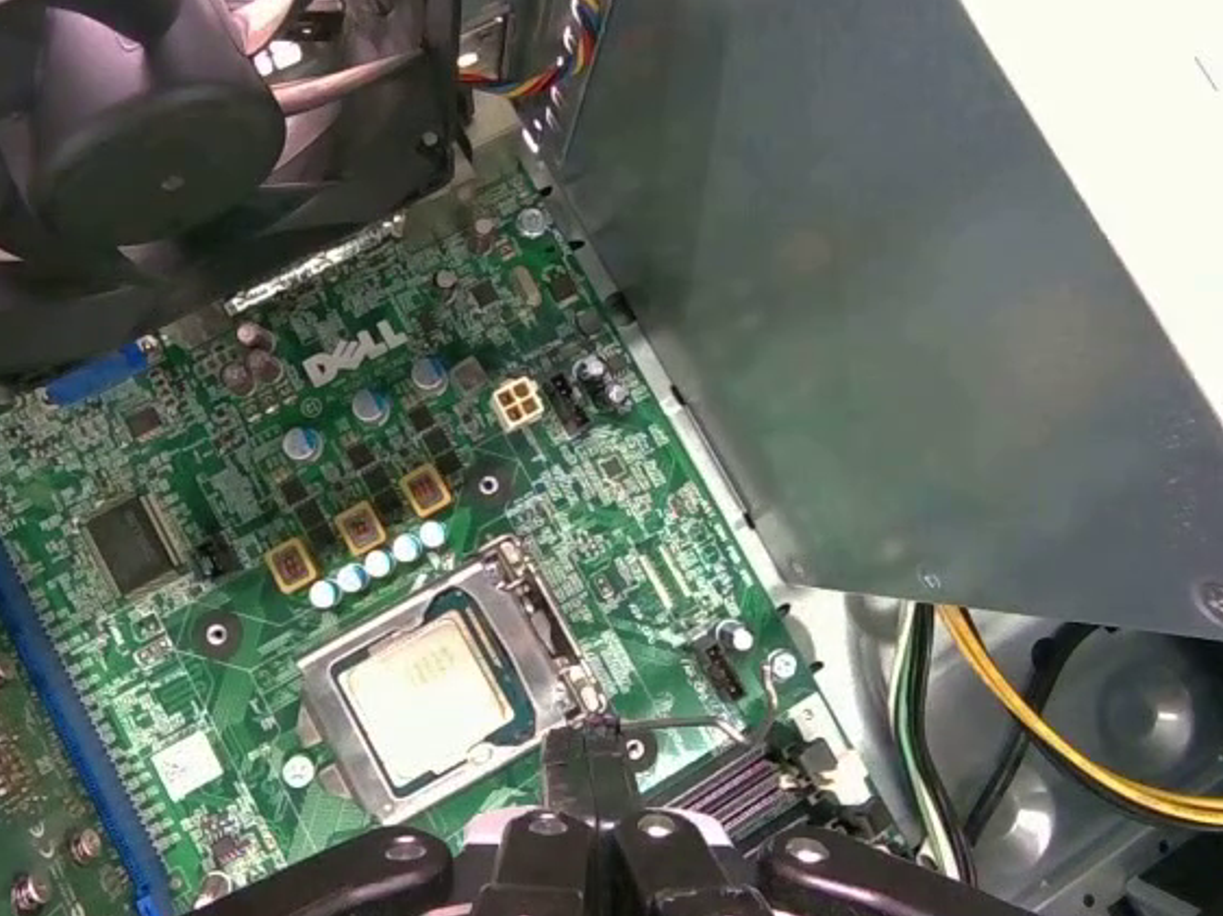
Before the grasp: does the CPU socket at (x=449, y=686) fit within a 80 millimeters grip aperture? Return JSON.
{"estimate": true}
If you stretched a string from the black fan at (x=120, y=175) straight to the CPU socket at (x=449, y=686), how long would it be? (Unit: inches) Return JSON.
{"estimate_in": 5.4}
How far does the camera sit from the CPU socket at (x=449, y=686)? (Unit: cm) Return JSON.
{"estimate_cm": 20.7}
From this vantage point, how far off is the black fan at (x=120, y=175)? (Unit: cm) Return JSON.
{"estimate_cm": 11.8}
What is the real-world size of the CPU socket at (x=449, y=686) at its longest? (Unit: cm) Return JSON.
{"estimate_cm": 6.3}
